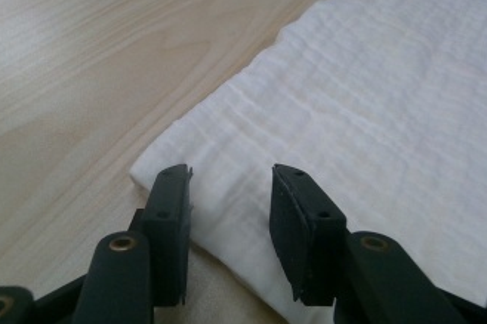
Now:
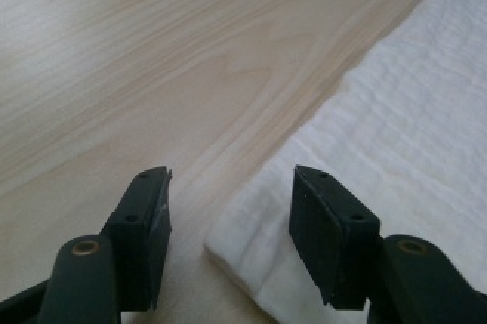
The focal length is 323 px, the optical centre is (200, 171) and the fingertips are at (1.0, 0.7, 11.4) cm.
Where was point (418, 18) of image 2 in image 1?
out of view
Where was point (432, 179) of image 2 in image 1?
[360, 116]
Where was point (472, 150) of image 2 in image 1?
[401, 92]
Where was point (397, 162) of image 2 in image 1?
[326, 101]
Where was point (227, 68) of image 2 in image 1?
[165, 43]
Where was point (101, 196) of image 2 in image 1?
[30, 170]
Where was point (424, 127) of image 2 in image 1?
[355, 72]
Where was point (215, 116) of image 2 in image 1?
[151, 86]
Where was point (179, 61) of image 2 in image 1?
[118, 38]
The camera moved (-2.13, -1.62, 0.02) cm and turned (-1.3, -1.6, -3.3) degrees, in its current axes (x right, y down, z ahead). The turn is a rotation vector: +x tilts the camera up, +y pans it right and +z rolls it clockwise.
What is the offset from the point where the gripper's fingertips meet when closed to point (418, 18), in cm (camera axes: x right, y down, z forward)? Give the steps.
Same point in image 1: out of view, so can't triangulate
Estimated depth: about 19.7 cm
Right of the camera: about 13.5 cm
Down from the camera: about -9.5 cm
Offset = (right, down, depth) - fingertips = (13.5, -9.5, 19.7) - (1.0, 0.7, 11.4) = (12.5, -10.2, 8.3) cm
Between the fingers? no
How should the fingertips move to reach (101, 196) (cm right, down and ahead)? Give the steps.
Same point in image 1: (30, 170)
Lens distortion: small
With the camera's turn undone = (30, 170) rotated by (1.3, 1.6, 3.3) degrees = (42, 153)
Shift in x = 42 - 101 = -59 px
Pixels from centre = 42 - 200 = -158 px
Depth = (focal length * move right - pixels from centre * move ahead) / shift = (323 * (-2.13) - (-158) * 0.02) / (-59) = (-687.99 - (-3.16)) / (-59) = -684.83 / (-59) = 11.6 cm
Right of the camera = (x - centre x) * depth / focal length = (101 - 200) * 11.6 / 323 = -3.6 cm
Down from the camera = (y - centre y) * depth / focal length = (196 - 171) * 11.6 / 323 = 0.9 cm
Offset = (right, down, depth) - fingertips = (-3.6, 0.9, 11.6) - (1.0, 0.7, 11.4) = (-4.6, 0.2, 0.2) cm
Between the fingers? maybe
